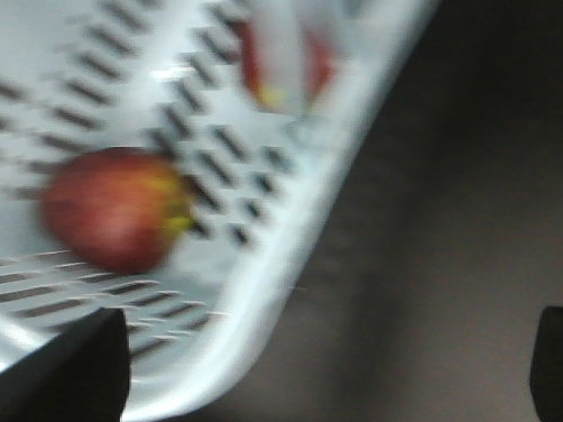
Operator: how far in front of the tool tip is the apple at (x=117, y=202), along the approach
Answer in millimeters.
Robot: 180 millimeters
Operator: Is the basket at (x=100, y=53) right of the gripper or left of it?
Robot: left
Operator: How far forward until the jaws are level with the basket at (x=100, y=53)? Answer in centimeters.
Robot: 20.9 centimeters
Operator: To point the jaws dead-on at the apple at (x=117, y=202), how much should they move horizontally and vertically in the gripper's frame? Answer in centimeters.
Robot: left 11.3 centimeters / down 3.2 centimeters
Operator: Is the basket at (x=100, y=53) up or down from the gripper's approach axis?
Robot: up
